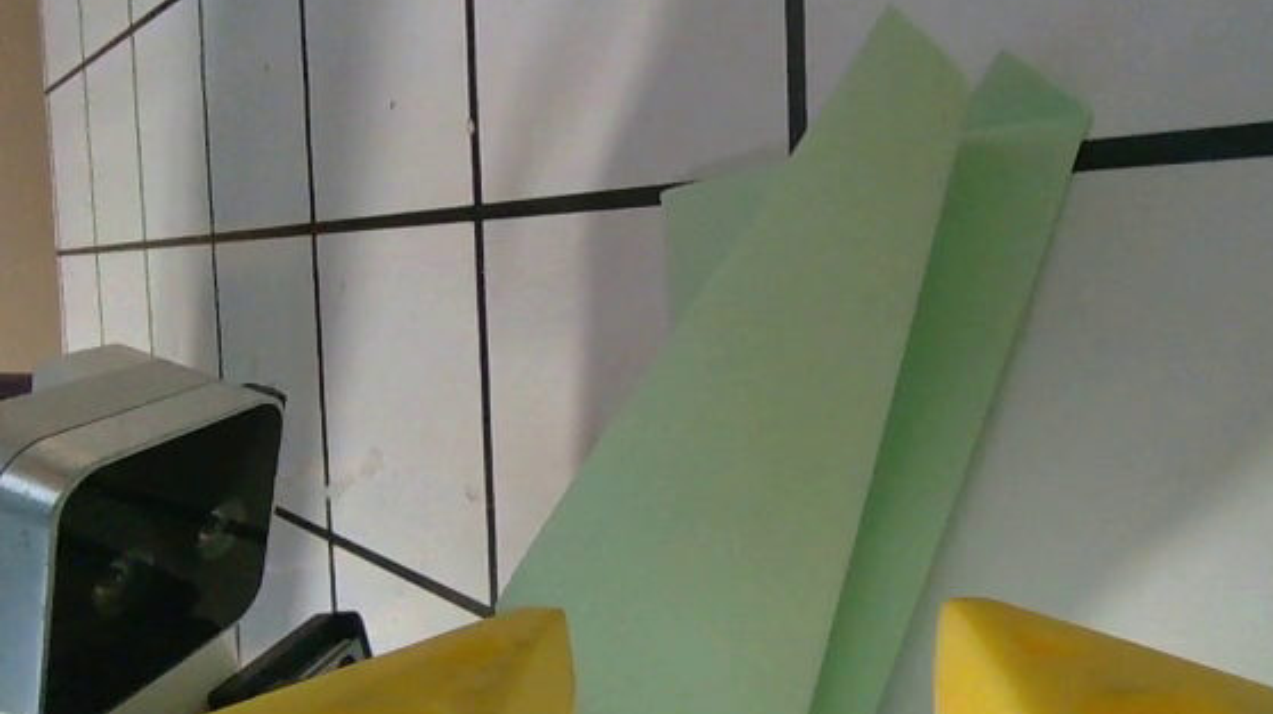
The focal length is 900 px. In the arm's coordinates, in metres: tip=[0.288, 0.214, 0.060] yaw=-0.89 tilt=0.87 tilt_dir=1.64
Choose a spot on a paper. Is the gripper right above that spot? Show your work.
Paper: pixel (797, 471)
Going straight down, the gripper lands at: (990, 553)
Offset right in the picture ≈ -0.028 m
Offset up in the picture ≈ 0.010 m
Picture right, in the arm's axes = (cos(yaw), sin(yaw)) = (cos(-0.89), sin(-0.89)) = (0.629, -0.777)
Picture up, in the arm's axes = (-sin(yaw), cos(yaw)) = (0.777, 0.629)
Move = offset right · picture right + offset up · picture up = -0.028 · (0.629, -0.777) + 0.010 · (0.777, 0.629) = (-0.010, 0.028) m
Goal = tip + move = (0.288, 0.214) + (-0.010, 0.028) = (0.278, 0.242) m
Distance to move = √((-0.010)² + 0.028²) = 0.030 m
Lined up (within 0.02 m)? 0.030 ≥ 0.02, so no
